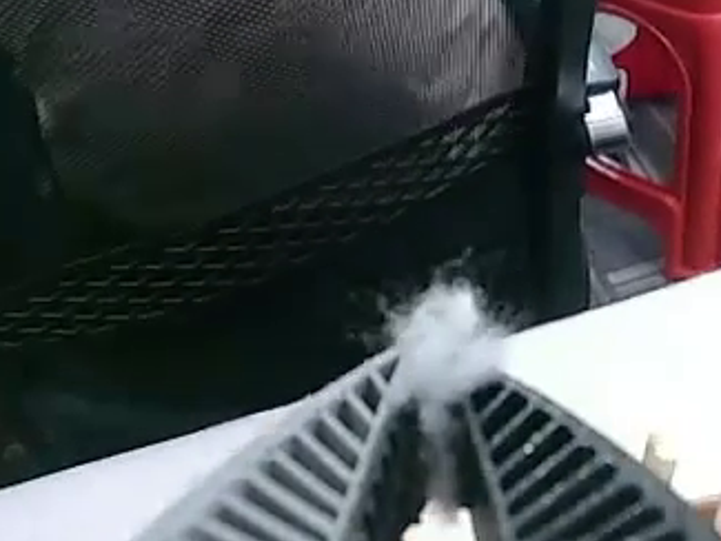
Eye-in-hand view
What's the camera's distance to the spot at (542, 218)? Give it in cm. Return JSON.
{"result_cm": 68.6}

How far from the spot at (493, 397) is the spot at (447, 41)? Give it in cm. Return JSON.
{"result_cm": 46.9}

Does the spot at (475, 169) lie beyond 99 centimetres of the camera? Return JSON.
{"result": false}

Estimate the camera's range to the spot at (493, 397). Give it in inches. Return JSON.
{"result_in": 4.7}

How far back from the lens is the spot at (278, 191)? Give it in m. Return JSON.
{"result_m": 0.620}

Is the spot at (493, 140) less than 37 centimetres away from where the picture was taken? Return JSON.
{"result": false}

